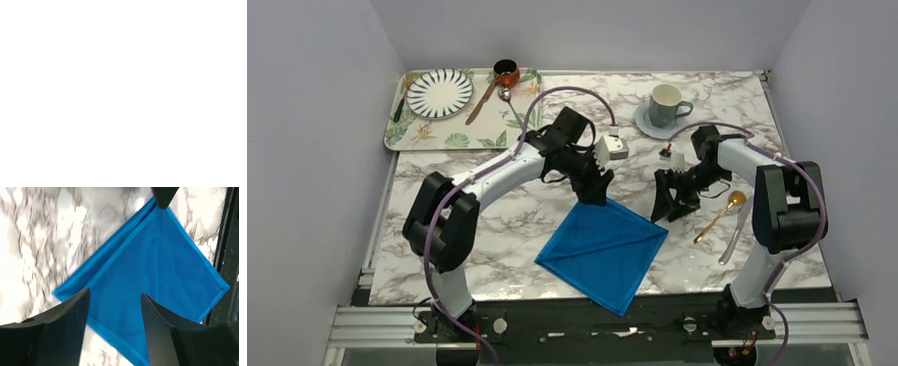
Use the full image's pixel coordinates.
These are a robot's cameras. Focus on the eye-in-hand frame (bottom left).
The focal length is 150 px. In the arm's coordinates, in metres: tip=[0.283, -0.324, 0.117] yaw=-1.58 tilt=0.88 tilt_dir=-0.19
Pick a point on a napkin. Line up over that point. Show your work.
Napkin: at (160, 272)
Spot straight below the gripper: (104, 288)
Error right in the image ≈ 0.103 m
Error up in the image ≈ 0.027 m
Image right, in the arm's axes = (cos(yaw), sin(yaw)) = (cos(-1.58), sin(-1.58)) = (-0.009, -1.000)
Image up, in the arm's axes = (-sin(yaw), cos(yaw)) = (1.000, -0.009)
Move = error right × image right + error up × image up = 0.103 × (-0.009, -1.000) + 0.027 × (1.000, -0.009) = (0.026, -0.103) m
Target = tip + move = (0.283, -0.324) + (0.026, -0.103) = (0.309, -0.427) m
Distance to move = √(0.026² + (-0.103)²) = 0.106 m
Lined up to begin with (within 0.02 m)? 0.106 ≥ 0.02, so no
